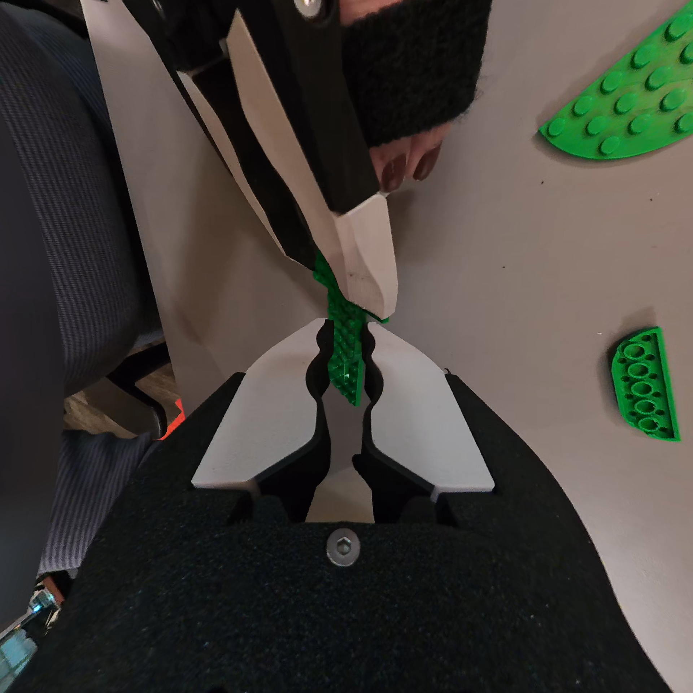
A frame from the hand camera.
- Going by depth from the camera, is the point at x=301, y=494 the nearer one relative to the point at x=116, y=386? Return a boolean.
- True
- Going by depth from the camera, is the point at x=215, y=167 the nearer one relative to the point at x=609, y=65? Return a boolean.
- False
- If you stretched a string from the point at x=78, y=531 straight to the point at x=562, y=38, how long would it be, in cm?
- 38.7cm
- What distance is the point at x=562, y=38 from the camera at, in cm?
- 9.7cm
